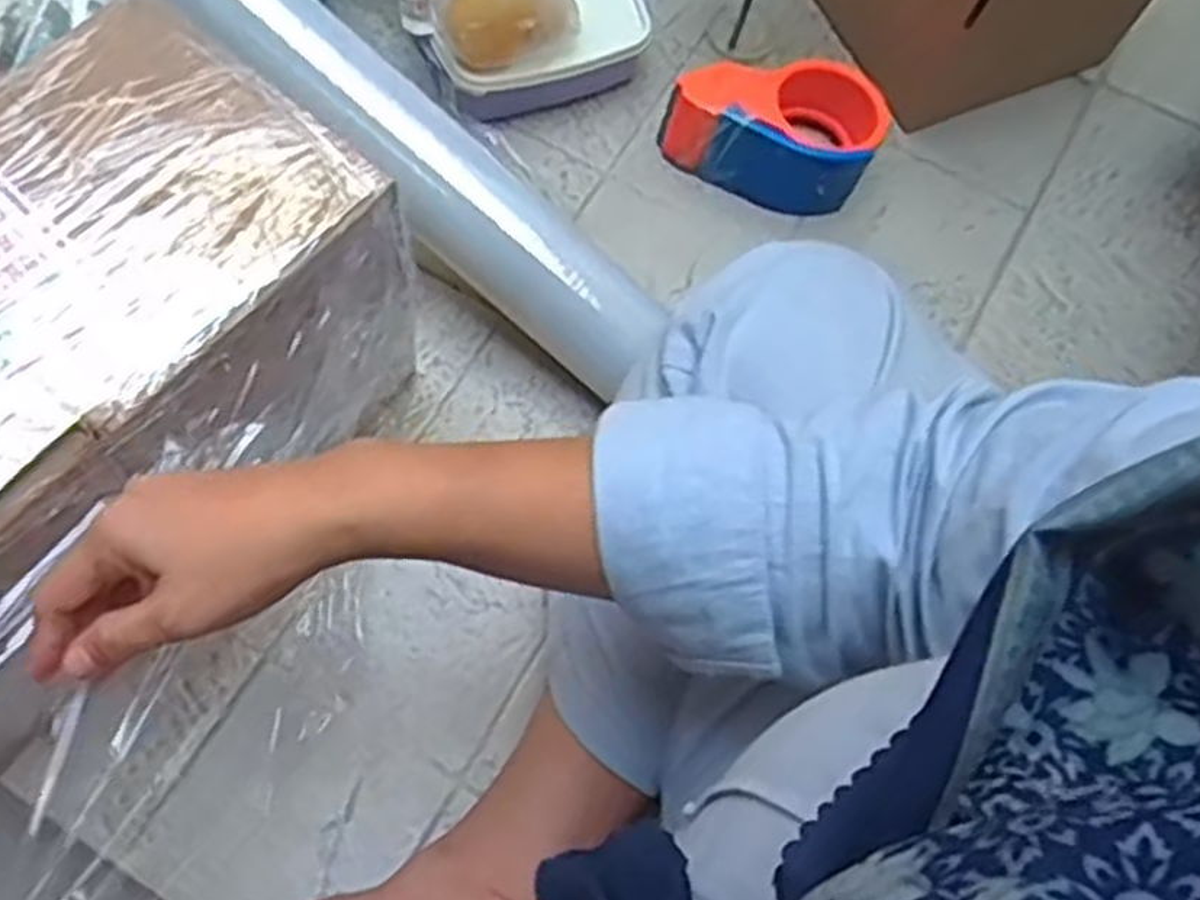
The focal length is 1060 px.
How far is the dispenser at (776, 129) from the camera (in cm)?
71.7
